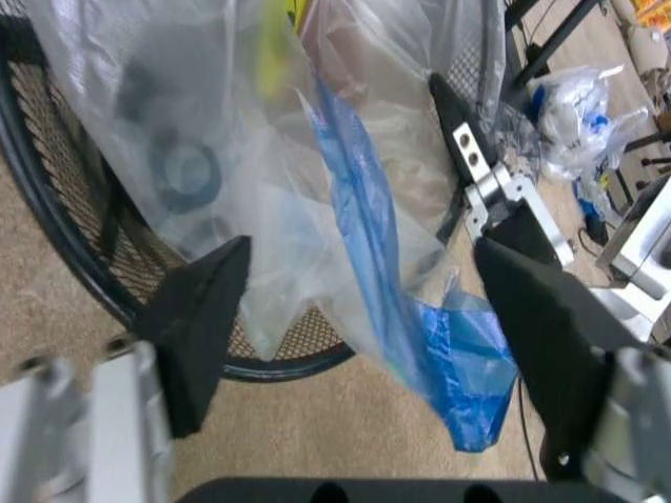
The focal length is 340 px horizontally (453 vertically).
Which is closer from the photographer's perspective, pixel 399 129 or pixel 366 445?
pixel 399 129

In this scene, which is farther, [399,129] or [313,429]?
[313,429]

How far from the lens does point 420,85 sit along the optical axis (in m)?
0.23

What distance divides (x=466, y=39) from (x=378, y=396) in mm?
468

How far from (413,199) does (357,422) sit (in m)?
0.40

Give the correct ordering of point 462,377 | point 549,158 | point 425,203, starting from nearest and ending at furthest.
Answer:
point 462,377, point 425,203, point 549,158

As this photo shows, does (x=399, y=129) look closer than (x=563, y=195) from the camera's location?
Yes

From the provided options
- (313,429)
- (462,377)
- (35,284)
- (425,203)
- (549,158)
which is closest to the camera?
(462,377)

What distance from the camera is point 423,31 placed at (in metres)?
0.22

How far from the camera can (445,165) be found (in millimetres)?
223

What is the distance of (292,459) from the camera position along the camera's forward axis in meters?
0.47

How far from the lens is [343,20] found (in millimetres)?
202

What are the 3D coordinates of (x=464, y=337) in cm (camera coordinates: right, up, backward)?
(6.6, -3.3, -17.4)

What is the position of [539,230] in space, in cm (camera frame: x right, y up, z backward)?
(10.8, 0.8, -18.0)

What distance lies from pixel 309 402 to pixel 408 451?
0.646 feet

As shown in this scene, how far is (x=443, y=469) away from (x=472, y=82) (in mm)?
555

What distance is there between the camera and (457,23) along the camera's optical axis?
211mm

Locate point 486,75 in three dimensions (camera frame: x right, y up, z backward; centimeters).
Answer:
(9.4, 8.2, -21.1)

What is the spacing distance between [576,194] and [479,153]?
1.48 meters

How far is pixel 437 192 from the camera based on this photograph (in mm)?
220

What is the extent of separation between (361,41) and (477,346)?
0.487ft

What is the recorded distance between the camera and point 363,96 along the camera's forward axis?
0.717ft

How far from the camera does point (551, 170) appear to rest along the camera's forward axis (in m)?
1.26
